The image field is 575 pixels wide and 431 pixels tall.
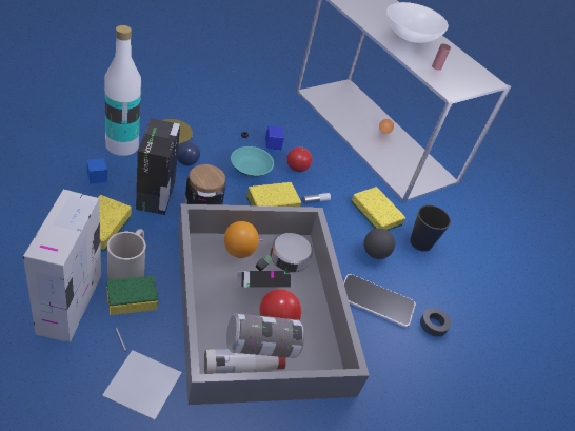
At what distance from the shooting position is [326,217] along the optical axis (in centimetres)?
142.0

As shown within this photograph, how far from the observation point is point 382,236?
131.7cm

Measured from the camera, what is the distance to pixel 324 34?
2019mm

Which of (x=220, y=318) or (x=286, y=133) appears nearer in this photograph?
(x=220, y=318)

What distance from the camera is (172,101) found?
1612 millimetres

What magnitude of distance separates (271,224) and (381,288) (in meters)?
0.265

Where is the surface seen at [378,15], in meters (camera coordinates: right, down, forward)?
(0.221, -0.485, 1.524)

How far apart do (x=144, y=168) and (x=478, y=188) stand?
85.6 centimetres

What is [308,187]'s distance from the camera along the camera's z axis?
1481mm

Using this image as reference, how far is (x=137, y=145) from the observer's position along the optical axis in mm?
1446

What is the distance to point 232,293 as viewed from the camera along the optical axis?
1213mm

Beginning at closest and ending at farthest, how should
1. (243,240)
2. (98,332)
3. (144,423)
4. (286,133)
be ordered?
(144,423), (98,332), (243,240), (286,133)

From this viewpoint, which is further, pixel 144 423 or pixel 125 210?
pixel 125 210

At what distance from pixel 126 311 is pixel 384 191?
2.301ft

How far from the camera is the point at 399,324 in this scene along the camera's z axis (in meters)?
1.239

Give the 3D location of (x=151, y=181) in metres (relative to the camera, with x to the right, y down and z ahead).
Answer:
(-0.277, -0.069, 1.262)

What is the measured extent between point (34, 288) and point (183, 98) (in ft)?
2.592
